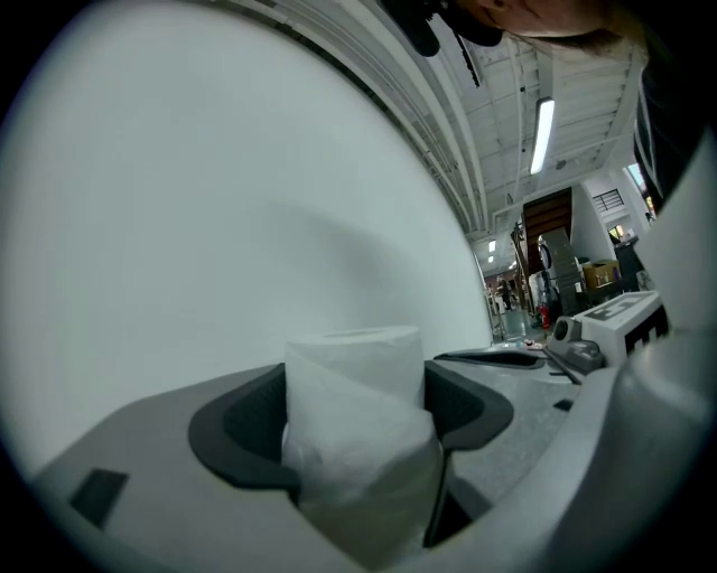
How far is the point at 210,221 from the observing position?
0.357 feet

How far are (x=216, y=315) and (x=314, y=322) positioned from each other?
8.5 centimetres

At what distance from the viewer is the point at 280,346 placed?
0.428 feet

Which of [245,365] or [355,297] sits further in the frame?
[355,297]

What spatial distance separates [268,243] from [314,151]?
19.2 centimetres

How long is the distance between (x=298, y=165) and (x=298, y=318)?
201 mm

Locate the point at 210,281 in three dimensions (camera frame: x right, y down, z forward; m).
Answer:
(-0.110, -0.004, 0.103)

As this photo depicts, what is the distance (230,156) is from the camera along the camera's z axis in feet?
0.416

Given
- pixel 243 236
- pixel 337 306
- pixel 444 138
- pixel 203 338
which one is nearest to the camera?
pixel 203 338

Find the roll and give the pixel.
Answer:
(360, 413)

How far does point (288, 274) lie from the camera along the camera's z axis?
0.152m

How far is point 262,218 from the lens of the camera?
144 mm

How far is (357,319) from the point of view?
0.199 meters

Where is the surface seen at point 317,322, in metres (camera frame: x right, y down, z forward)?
(-0.039, 0.036, 0.161)

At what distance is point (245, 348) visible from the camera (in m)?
0.111

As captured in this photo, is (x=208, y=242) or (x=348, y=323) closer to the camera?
(x=208, y=242)

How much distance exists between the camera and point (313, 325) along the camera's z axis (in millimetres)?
157

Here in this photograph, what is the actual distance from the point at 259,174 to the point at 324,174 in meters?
0.107
